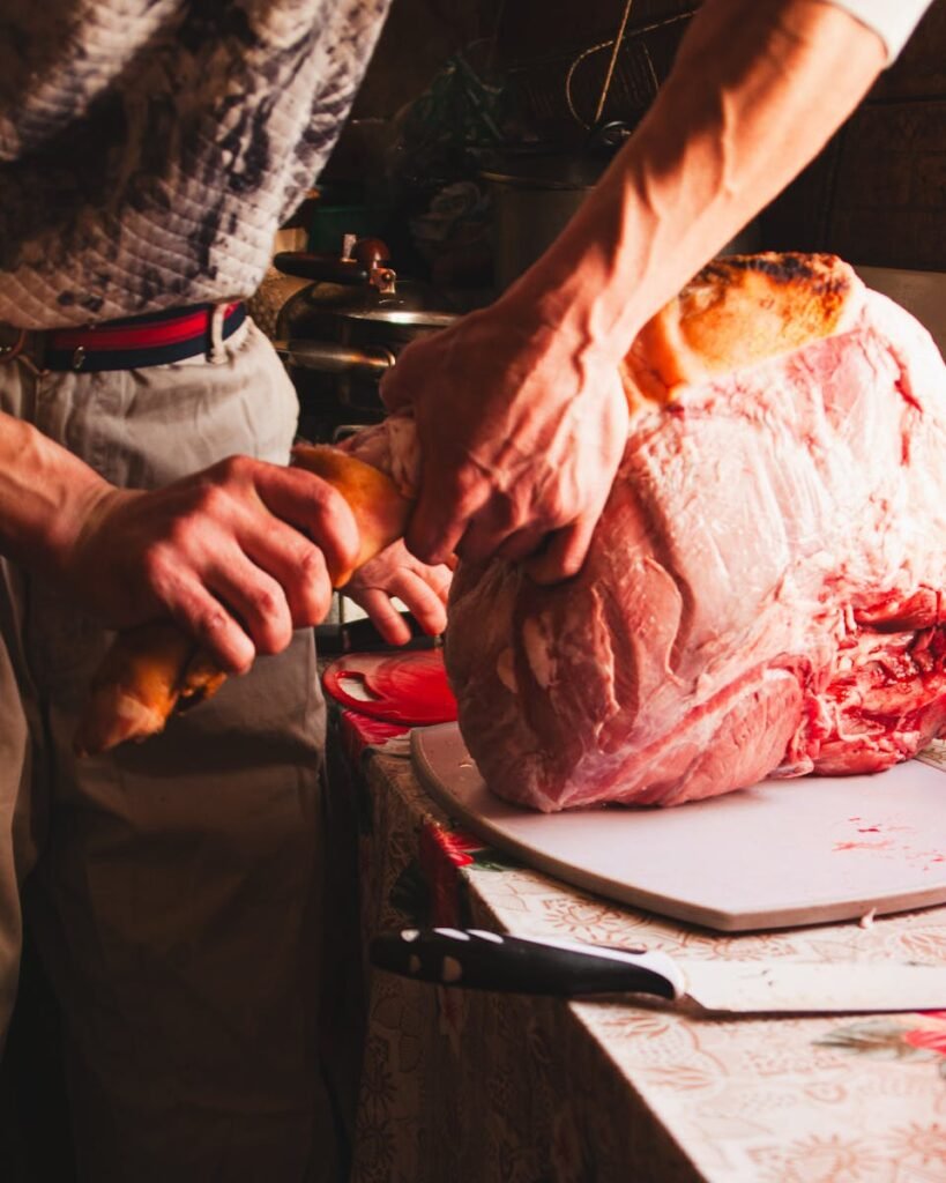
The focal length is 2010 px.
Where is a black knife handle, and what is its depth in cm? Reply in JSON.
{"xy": [521, 965], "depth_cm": 79.9}
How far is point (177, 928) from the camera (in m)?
1.08
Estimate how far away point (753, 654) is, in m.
0.94
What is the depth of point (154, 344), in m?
1.00
